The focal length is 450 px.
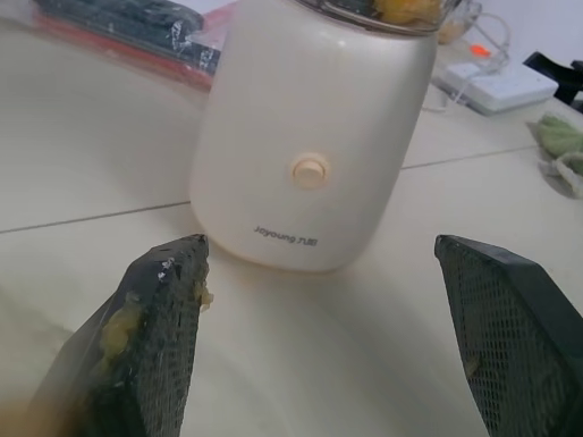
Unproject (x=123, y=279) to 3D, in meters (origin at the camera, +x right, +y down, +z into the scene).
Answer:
(-0.029, 0.010, 0.075)

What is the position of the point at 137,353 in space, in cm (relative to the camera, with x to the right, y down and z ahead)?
(-2.1, 1.9, 6.1)

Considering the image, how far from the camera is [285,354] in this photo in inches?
9.10

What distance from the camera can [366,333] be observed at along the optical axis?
260mm

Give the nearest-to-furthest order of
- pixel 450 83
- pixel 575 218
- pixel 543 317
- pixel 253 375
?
1. pixel 543 317
2. pixel 253 375
3. pixel 575 218
4. pixel 450 83

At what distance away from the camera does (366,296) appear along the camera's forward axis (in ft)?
0.94

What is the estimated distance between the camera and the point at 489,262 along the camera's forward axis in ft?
0.27

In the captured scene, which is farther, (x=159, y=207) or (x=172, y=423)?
(x=159, y=207)

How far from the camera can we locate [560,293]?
72mm

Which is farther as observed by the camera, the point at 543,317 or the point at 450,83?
the point at 450,83

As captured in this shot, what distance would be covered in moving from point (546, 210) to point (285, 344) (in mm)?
332

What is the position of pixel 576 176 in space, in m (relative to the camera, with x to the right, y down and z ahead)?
(0.294, -0.043, 0.461)

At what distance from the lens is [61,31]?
451 millimetres

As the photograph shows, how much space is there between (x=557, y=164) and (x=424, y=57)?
1.076 ft

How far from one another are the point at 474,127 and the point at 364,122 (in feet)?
1.21

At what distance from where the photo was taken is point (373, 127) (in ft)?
0.77

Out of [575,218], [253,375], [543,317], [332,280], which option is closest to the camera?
[543,317]

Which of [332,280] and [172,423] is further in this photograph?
[332,280]

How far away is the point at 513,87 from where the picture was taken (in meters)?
0.60

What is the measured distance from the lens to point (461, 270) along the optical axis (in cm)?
9.3

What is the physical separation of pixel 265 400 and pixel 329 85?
155 millimetres

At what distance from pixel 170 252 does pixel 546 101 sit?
0.73 metres

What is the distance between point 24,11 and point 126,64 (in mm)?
107
